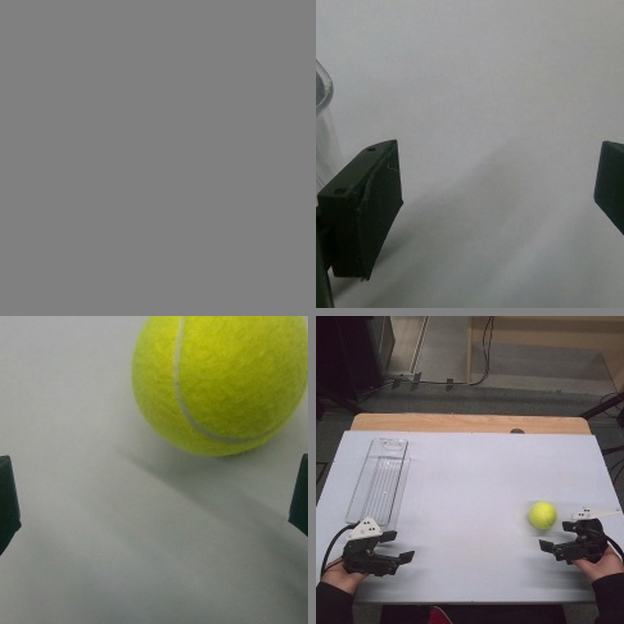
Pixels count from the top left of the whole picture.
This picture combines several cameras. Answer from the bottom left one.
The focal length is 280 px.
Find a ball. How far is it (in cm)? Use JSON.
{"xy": [220, 379], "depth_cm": 8.1}
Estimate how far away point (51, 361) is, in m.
0.189
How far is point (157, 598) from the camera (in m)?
0.112
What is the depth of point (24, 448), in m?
0.164
